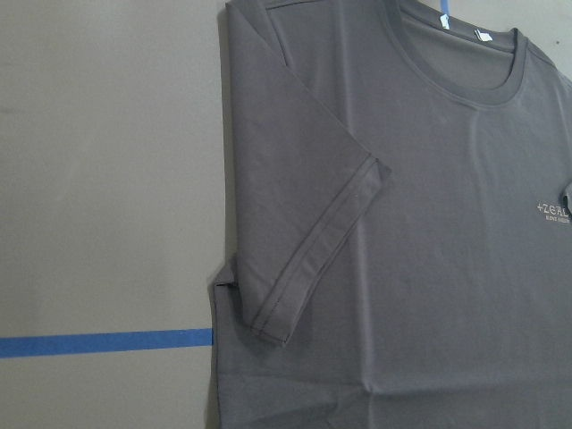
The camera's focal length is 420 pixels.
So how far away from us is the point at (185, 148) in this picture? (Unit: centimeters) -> 27.6 centimeters
